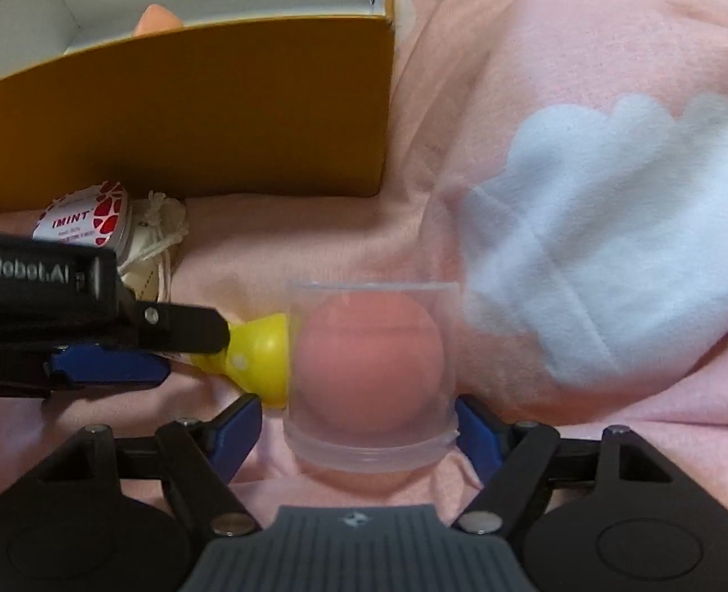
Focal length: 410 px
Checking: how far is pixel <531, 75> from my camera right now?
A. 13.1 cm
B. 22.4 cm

A.

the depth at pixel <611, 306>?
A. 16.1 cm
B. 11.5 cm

B.

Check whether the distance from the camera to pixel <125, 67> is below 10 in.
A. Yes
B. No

A.

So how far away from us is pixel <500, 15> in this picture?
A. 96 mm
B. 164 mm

B.

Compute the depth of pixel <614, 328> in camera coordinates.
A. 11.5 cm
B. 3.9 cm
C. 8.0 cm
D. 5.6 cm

A.

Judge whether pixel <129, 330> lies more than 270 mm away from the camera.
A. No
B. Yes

A.

